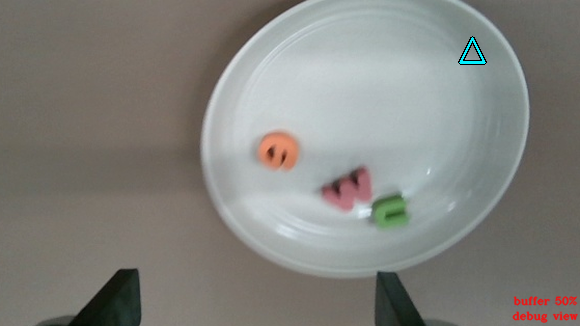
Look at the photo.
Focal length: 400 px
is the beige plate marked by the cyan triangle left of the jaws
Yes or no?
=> No
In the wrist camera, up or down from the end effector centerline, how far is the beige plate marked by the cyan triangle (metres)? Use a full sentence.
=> Relative to where the jaws point in the wrist view, the beige plate marked by the cyan triangle is 0.099 meters up.
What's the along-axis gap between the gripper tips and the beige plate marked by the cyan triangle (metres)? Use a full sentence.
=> Moving straight along its axis, the tool tip reaches the level of the beige plate marked by the cyan triangle after 0.076 meters.
